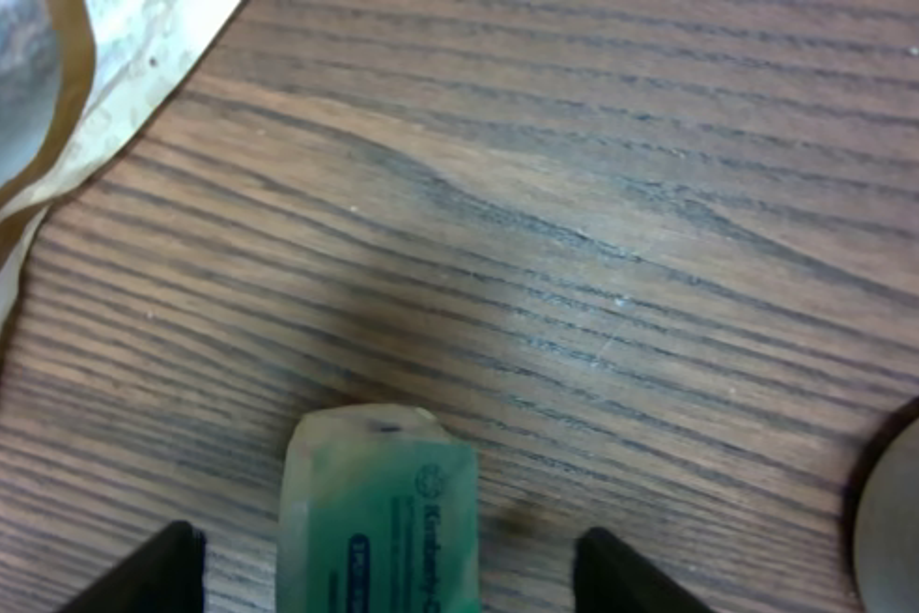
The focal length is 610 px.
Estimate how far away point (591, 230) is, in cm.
12.5
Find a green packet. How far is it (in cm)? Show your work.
Position in the image: (380, 604)
Edge pixels: (281, 539), (475, 539)
Apparent size = 475 - 281 = 194 px
True size: about 2.4 cm
Distance from the camera = focal length * true size / apparent size = 610 * 2.4 / 194 = 7.5 cm
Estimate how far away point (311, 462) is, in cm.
7.4
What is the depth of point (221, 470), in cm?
12.7
